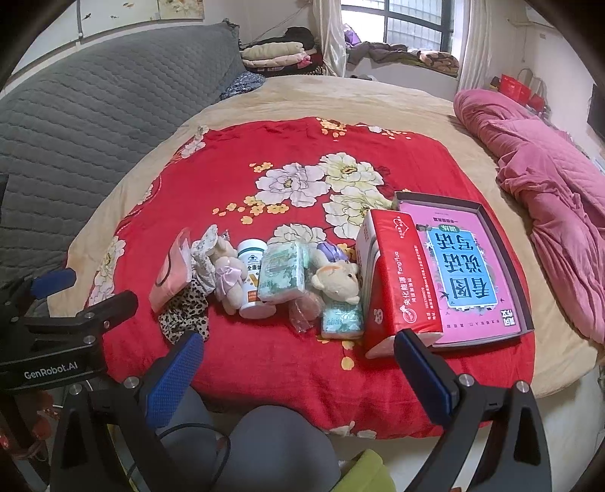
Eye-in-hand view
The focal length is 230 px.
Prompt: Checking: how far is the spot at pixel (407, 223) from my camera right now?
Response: Its depth is about 288 mm.

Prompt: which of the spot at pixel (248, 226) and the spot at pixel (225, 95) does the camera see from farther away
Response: The spot at pixel (225, 95) is the farther one.

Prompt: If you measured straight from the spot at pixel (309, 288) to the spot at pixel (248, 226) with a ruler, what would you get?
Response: Best guess: 193 mm.

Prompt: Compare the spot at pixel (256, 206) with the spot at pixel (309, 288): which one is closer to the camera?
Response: The nearer one is the spot at pixel (309, 288).

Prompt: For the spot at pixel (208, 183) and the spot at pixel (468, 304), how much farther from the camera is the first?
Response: by 205 mm

